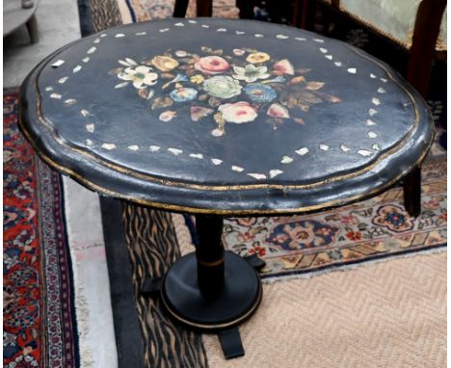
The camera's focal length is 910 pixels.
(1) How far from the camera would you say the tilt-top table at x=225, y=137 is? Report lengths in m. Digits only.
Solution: 1.84
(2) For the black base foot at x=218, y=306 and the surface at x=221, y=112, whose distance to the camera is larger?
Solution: black base foot at x=218, y=306
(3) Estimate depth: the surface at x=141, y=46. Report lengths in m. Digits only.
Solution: 2.14
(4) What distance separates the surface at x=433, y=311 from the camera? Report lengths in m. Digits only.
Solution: 2.36
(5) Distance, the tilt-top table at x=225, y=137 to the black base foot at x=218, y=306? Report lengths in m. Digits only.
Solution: 0.63
